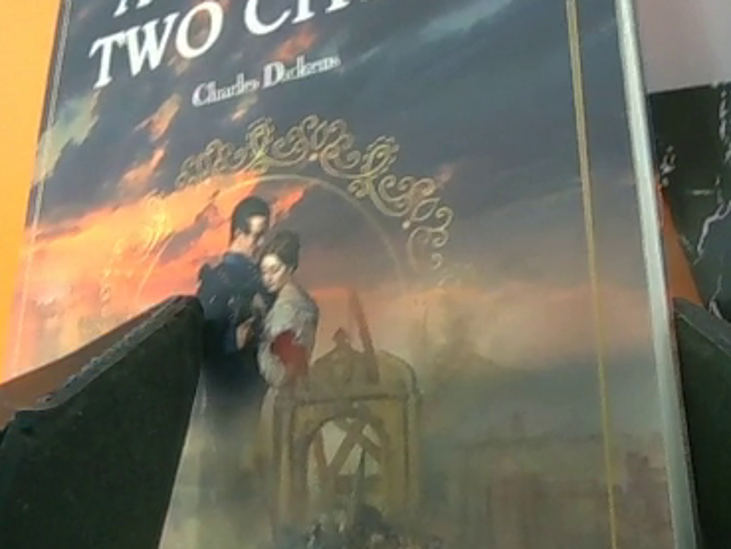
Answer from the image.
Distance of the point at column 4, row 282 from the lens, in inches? ~8.3 in
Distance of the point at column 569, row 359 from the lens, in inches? ~4.5 in
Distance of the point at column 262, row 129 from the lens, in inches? ~6.2 in
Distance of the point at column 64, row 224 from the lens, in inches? ~7.3 in
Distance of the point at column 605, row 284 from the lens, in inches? ~4.5 in
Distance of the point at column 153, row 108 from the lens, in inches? ~7.0 in
